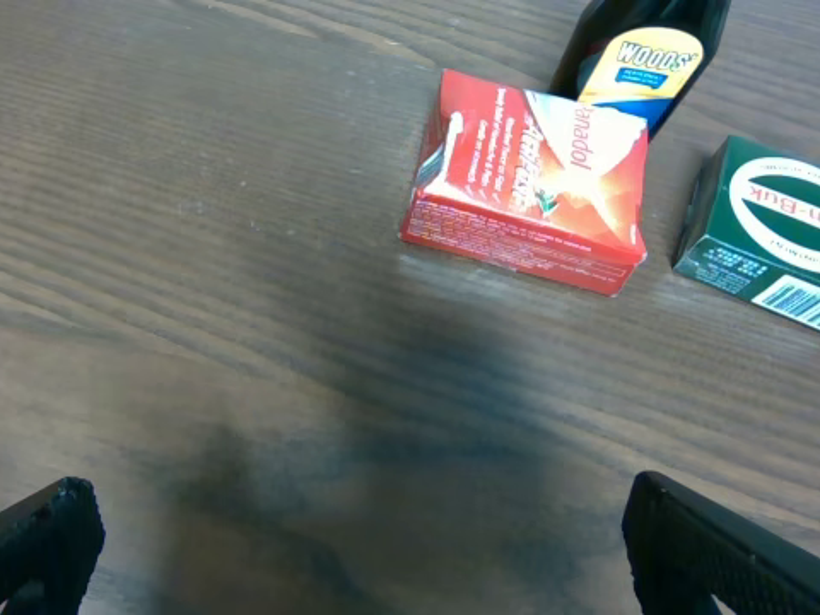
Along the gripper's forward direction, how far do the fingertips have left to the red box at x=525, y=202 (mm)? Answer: 124
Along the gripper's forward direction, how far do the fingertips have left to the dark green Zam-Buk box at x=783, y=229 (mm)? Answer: 129
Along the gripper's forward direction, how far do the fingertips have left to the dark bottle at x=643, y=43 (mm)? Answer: 154
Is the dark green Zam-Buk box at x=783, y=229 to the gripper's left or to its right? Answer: right
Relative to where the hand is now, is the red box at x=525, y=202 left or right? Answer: right
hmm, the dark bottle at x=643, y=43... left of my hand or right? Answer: right
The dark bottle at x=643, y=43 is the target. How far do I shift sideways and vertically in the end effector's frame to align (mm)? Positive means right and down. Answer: 108, -71
